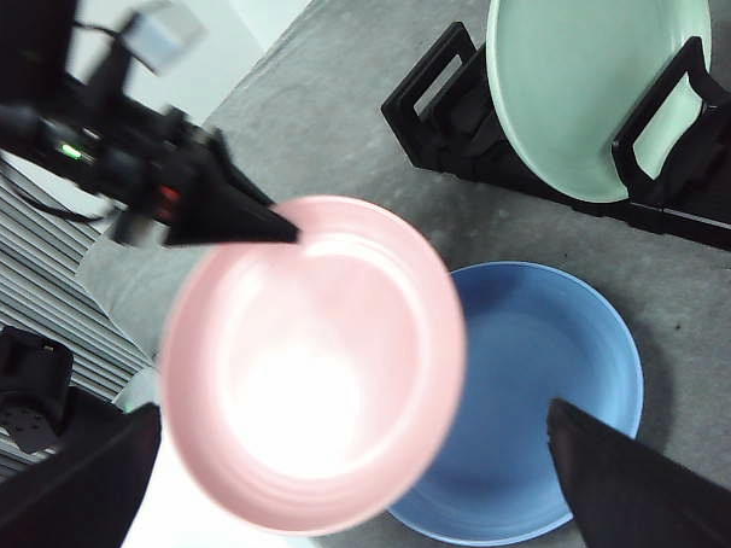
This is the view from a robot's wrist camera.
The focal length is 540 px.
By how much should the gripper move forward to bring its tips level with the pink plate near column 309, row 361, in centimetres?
Roughly 19.3 centimetres ahead of the tips.
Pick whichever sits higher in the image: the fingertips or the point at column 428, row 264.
In the image, the point at column 428, row 264 appears higher than the fingertips.
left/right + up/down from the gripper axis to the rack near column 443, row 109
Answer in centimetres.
The gripper should go 7.9 centimetres right and 4.5 centimetres up.
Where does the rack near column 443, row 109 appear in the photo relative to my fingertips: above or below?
In the photo, the rack near column 443, row 109 is above the fingertips.
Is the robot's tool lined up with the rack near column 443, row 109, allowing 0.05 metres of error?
no
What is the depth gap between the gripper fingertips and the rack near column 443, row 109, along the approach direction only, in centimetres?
40.8 centimetres along the approach axis.
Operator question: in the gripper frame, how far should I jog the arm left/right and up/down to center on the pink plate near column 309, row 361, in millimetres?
It's 29 millimetres left and 92 millimetres down.
